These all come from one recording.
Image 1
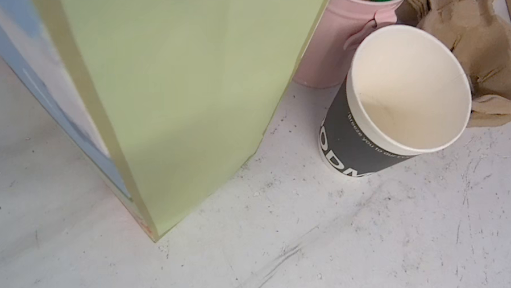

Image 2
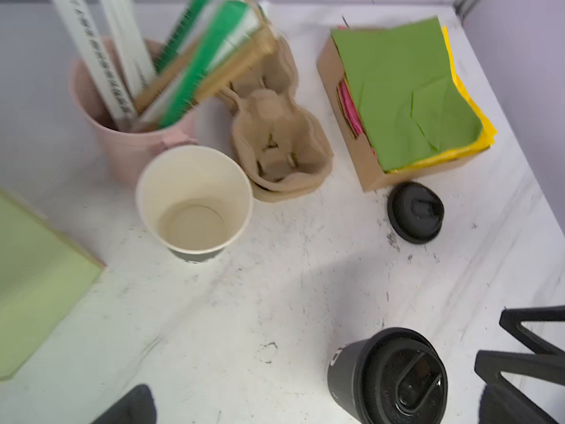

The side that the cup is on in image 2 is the left.
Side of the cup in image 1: right.
